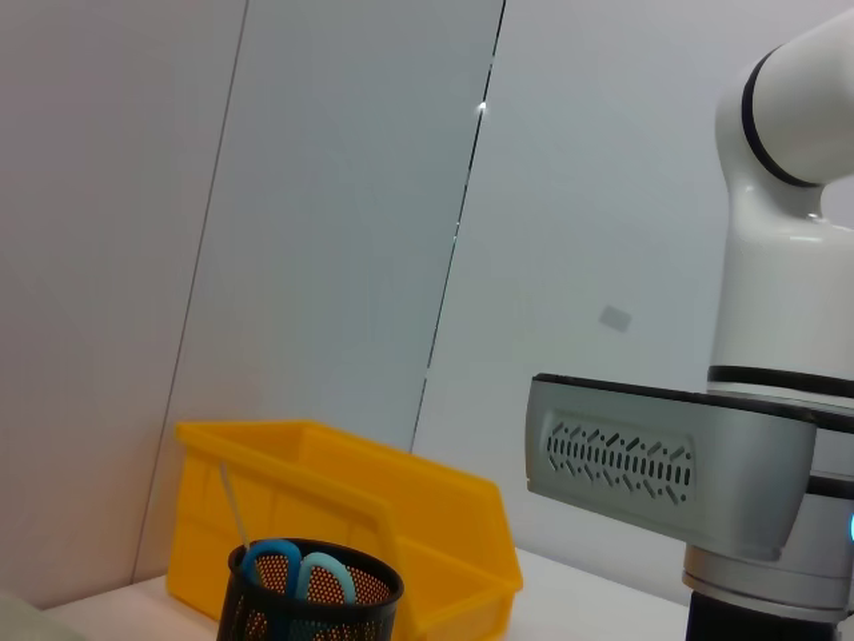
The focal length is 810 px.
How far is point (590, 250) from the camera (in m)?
0.885
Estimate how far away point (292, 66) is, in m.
0.635
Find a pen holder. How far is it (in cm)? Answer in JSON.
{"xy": [259, 613], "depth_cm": 35.3}
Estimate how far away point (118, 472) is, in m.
0.557
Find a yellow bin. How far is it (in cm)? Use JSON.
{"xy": [307, 480], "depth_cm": 50.4}
